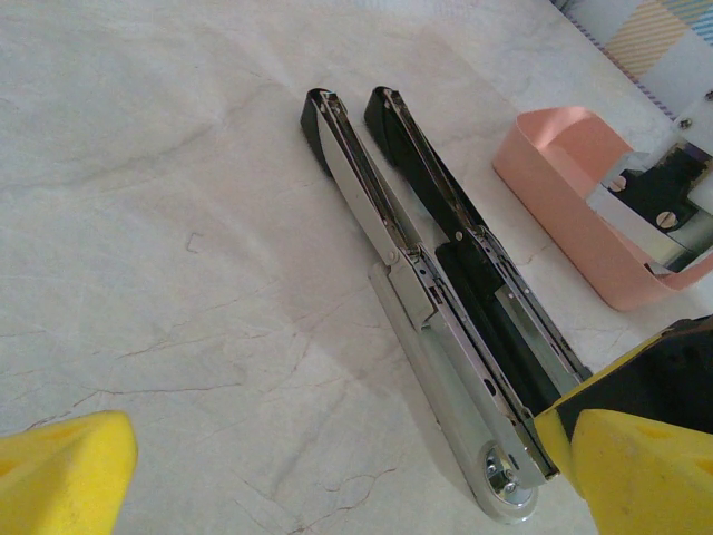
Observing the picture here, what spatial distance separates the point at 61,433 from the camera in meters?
0.079

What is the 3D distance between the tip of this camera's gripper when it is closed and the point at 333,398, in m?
0.128

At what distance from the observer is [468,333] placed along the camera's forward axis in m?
0.234

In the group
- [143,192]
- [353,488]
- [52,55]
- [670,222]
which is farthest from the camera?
[52,55]

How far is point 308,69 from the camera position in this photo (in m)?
0.366

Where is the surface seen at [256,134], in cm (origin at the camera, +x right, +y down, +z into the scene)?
(-6.5, -9.3, 30.2)

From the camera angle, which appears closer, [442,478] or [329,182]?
[442,478]

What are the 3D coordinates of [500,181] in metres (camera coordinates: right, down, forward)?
(0.129, -0.075, 0.375)

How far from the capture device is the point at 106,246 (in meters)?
0.220

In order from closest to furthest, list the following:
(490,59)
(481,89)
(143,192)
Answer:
(143,192) → (481,89) → (490,59)

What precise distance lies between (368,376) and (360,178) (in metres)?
0.120

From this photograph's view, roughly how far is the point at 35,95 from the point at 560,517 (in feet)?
1.233

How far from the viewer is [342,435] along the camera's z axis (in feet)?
0.684

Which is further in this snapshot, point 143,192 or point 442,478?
point 143,192

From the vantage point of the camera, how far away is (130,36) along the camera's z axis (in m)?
0.313

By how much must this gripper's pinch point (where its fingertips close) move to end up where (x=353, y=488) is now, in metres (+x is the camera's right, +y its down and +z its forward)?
(0.001, 0.064, 0.104)

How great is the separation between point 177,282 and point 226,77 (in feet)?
0.597

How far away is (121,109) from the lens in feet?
0.894

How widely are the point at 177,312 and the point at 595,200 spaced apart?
0.615ft

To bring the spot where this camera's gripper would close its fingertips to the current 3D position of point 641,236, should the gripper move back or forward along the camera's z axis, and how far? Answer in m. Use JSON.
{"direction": "forward", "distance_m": 0.052}

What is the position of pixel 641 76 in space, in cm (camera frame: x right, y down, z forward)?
(46.9, -31.1, 69.8)

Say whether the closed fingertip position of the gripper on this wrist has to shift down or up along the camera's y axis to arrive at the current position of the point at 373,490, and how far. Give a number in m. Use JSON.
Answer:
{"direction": "down", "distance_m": 0.067}

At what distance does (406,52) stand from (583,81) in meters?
0.284

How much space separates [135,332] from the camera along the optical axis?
7.94 inches

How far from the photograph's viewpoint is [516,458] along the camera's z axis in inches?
7.91

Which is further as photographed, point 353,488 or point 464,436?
point 464,436

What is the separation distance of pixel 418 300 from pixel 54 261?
183 mm
